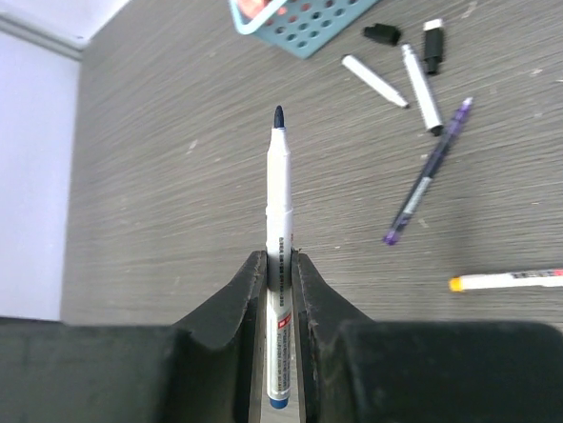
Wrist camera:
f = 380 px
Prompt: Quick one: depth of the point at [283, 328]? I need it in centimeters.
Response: about 15 cm

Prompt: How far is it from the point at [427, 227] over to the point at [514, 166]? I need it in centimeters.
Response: about 7 cm

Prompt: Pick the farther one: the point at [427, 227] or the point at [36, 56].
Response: the point at [36, 56]

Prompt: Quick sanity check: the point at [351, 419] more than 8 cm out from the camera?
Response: no

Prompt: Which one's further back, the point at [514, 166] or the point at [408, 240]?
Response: the point at [408, 240]

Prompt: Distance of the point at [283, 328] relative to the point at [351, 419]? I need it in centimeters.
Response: about 12 cm

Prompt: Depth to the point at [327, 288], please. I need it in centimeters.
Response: about 10 cm

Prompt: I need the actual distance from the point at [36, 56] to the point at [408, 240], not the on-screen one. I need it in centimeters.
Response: about 88 cm

